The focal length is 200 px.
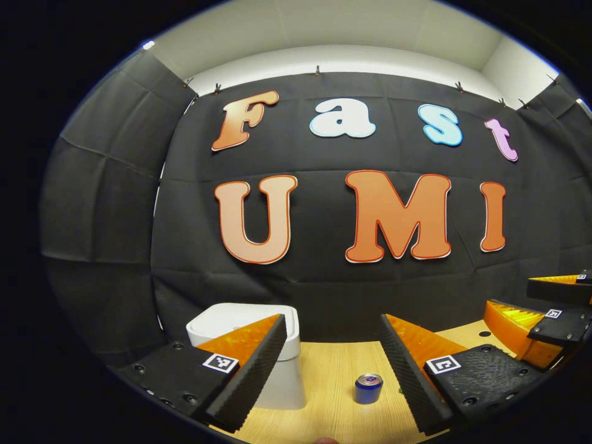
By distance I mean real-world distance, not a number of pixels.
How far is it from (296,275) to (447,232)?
0.546 m

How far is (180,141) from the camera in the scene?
29.98 inches

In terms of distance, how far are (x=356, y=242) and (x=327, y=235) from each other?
9.3 centimetres

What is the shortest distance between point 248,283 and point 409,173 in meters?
0.720

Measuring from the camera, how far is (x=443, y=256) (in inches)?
20.56

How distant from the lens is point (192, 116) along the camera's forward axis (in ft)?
2.590

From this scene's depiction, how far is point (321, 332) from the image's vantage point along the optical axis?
0.640m

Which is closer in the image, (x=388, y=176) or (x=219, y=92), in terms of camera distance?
(x=388, y=176)

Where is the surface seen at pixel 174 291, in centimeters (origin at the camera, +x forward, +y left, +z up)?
(70.4, 55.4, -33.6)

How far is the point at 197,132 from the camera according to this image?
2.555 feet

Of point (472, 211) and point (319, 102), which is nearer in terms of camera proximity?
point (472, 211)

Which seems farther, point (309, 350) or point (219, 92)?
point (219, 92)

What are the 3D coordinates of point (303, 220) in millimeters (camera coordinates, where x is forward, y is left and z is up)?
(621, -24, 6)

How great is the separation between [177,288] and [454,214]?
1.143m

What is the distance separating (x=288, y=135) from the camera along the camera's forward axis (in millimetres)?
682

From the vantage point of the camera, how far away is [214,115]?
2.582 feet

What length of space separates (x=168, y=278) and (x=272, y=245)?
52.9 centimetres

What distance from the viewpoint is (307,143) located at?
0.653 m

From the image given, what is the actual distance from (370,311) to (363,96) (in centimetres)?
95.0

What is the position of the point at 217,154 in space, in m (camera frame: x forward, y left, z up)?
(0.750, 0.345, 0.319)

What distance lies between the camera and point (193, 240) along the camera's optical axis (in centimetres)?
71.9
